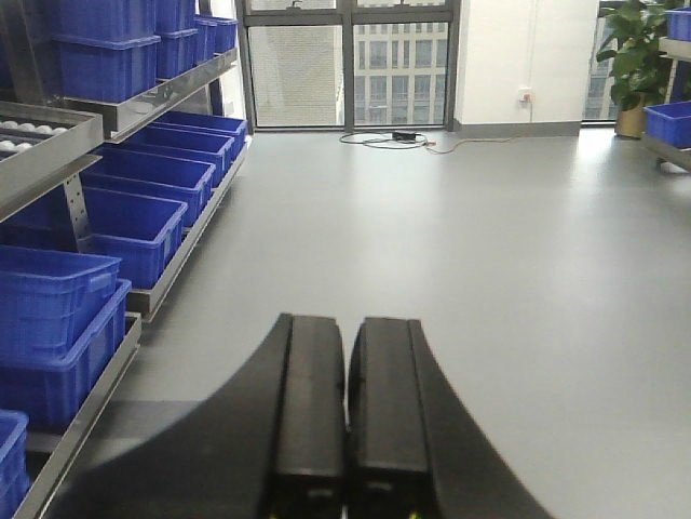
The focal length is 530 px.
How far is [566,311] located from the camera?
5.957 feet

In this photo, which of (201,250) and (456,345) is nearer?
(456,345)

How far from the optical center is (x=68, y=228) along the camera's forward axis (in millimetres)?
1333

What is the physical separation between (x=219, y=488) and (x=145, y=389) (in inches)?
61.75

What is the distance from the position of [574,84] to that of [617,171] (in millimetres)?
1059

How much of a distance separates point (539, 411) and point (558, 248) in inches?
40.35

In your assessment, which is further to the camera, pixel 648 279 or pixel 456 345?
pixel 648 279

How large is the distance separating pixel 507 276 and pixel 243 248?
110.4 centimetres

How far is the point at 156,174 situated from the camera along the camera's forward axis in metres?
2.186

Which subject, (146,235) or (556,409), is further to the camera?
(146,235)

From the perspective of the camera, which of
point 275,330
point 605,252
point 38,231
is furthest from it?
point 605,252

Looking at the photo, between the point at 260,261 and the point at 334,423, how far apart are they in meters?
2.149

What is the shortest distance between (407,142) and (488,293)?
2.176 meters

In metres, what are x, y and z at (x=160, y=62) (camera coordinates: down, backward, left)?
(-0.550, -1.727, 0.573)

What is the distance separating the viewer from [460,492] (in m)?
0.075

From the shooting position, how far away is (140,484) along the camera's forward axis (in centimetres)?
6.8

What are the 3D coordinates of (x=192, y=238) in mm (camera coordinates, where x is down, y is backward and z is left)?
(19, -1938, 528)

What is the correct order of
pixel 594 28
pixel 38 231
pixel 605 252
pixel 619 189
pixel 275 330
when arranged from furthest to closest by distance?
pixel 594 28 → pixel 619 189 → pixel 605 252 → pixel 38 231 → pixel 275 330

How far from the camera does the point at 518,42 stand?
12.554 feet

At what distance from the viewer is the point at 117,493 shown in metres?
0.067

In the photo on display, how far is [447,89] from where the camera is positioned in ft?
13.591

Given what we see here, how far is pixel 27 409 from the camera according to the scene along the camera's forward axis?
1.023 m

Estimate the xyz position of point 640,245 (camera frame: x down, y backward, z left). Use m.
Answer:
(0.054, -2.246, -1.255)
